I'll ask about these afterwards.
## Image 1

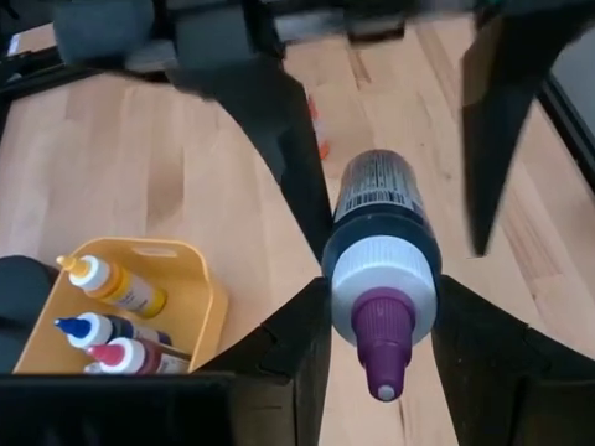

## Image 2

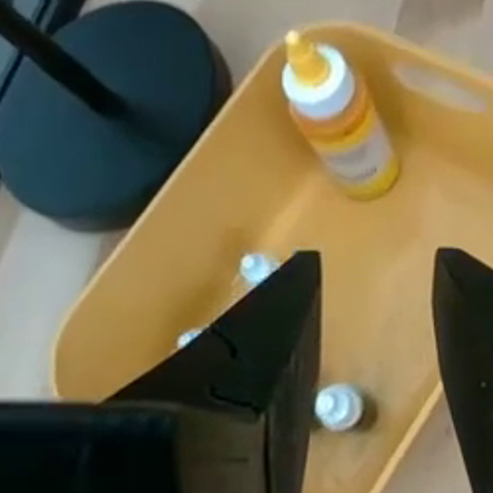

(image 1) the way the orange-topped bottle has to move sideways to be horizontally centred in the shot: right.
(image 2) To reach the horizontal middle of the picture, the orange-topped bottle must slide left.
